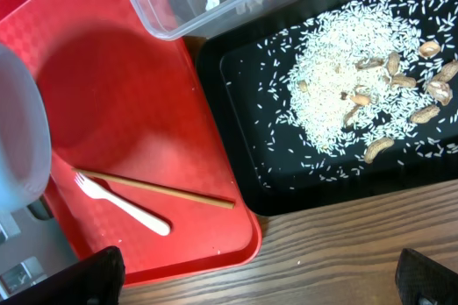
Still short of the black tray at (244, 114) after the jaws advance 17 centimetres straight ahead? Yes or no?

yes

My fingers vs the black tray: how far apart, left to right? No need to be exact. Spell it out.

left by two centimetres

